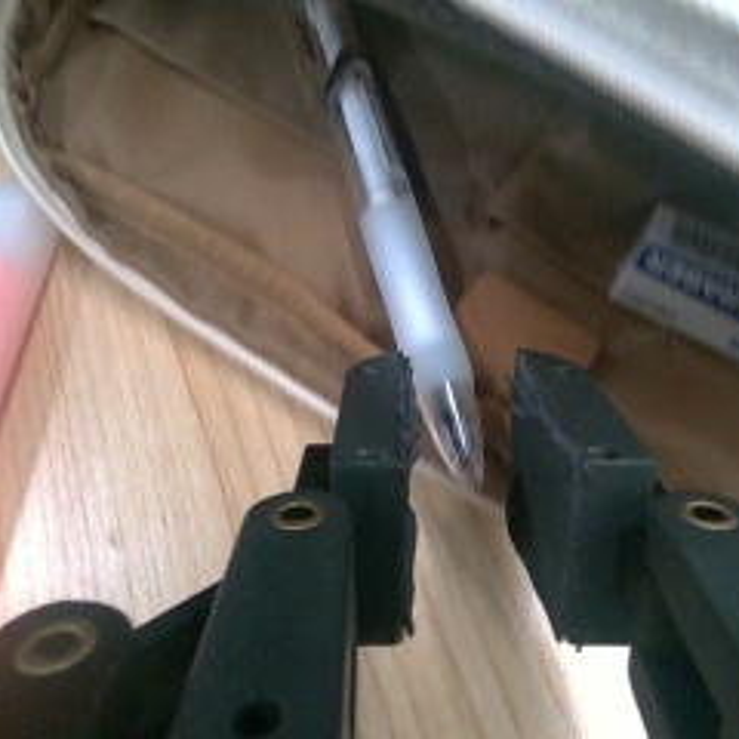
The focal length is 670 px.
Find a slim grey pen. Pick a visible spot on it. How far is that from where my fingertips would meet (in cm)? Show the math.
Where the fingertips would meet: at (454, 420), depth ≈ 11.2 cm
Slim grey pen: at (395, 238), depth ≈ 12.8 cm
Ahead = object depth - fingertip depth = 12.8 - 11.2 = 1.6 cm
Right of the fingertips ≈ -1.0 cm
Down from the fingertips ≈ -3.3 cm
Distance = √(ahead² + right² + down²) = √(1.6² + (-1.0)² + (-3.3)²) = 3.8 cm
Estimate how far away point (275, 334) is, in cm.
13.6
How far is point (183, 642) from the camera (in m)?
0.064
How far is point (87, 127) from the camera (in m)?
0.153
